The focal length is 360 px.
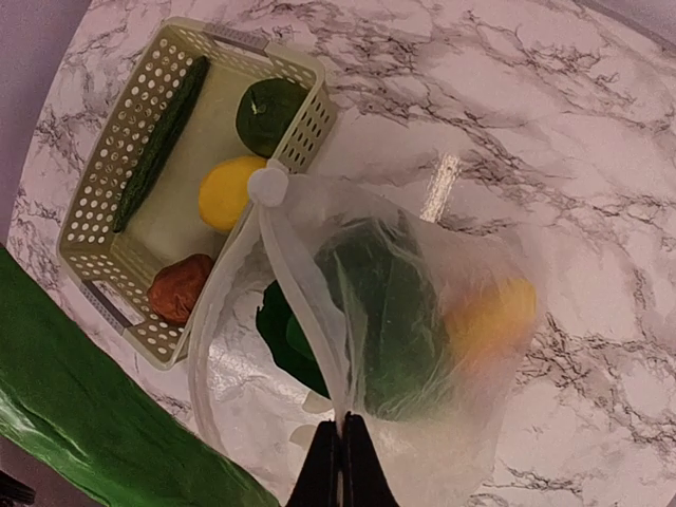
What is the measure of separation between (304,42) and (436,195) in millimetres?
216

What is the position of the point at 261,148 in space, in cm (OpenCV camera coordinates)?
(-5.9, -9.0, 30.8)

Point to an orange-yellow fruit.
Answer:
(498, 317)

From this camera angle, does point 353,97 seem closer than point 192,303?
No

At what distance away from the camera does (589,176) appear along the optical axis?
27.4 cm

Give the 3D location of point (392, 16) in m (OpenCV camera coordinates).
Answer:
(0.066, -0.245, 0.324)

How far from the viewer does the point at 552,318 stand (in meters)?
0.283

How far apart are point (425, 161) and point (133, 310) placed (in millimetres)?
321

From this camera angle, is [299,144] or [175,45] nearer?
[299,144]

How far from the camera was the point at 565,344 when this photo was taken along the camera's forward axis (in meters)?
0.279

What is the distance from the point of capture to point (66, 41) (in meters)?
0.488

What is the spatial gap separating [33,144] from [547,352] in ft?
2.651

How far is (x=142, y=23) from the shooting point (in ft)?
1.367

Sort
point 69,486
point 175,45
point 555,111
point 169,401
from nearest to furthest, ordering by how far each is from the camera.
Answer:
point 555,111 → point 175,45 → point 169,401 → point 69,486

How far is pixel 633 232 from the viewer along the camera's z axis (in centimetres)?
26.1

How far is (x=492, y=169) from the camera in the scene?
0.300m

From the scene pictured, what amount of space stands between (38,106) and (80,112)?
0.198 metres

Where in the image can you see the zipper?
[301, 289]

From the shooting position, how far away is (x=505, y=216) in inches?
11.68
